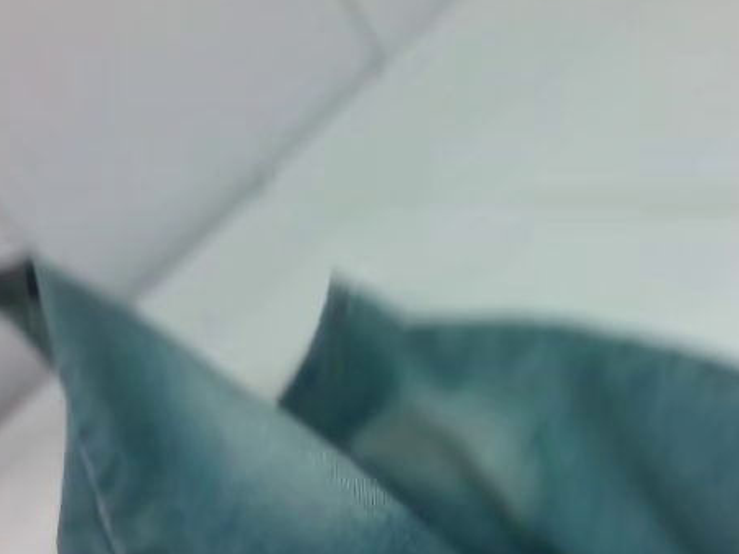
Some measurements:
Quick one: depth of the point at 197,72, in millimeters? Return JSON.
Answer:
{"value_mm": 951}
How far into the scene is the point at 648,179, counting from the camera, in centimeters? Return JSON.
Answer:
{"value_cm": 60.1}
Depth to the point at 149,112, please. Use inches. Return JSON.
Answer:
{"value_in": 36.7}
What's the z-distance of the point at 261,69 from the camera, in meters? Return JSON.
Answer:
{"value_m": 0.985}
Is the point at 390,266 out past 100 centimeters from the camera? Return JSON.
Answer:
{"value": false}
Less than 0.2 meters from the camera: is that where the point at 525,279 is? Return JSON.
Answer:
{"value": false}
